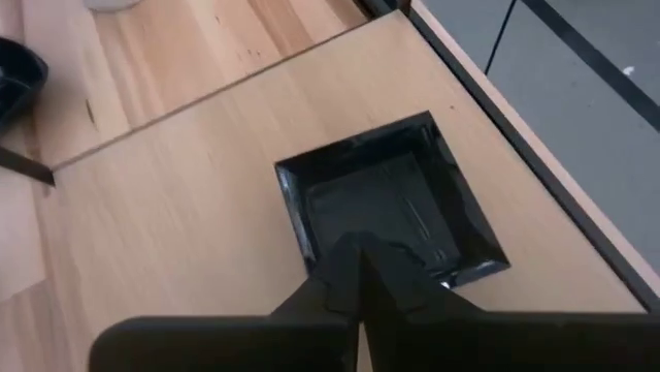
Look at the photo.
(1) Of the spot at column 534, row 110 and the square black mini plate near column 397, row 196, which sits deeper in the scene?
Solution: The farther one is the spot at column 534, row 110.
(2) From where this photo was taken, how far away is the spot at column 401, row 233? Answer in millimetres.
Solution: Roughly 128 mm from the viewpoint.
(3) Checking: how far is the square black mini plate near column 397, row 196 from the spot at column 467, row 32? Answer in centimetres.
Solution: Straight line: 131.1 cm.
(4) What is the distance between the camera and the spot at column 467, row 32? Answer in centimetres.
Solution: Roughly 121.0 cm from the viewpoint.
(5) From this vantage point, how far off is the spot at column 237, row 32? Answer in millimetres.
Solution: Close to 239 mm.
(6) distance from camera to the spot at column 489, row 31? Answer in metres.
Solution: I'd say 1.202 m.
